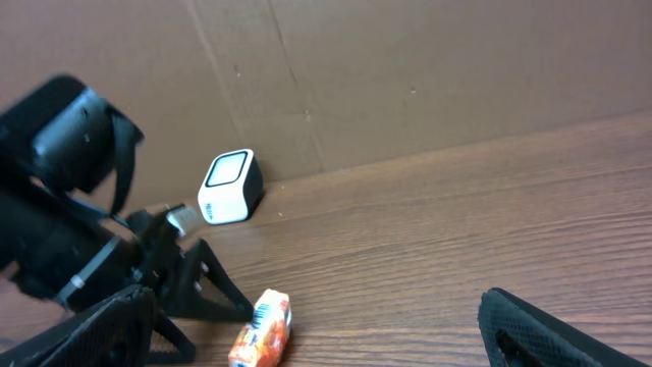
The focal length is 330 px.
Prompt: How far should you strafe to line up with the orange packet?
Response: Roughly 5.5 cm to the left.

Prompt: distance from camera to the orange packet?
Response: Depth: 26.9 cm.

Prompt: Homework: in the wrist camera image, how far above or below the gripper axis is the orange packet?
Response: Go 16.7 cm down.

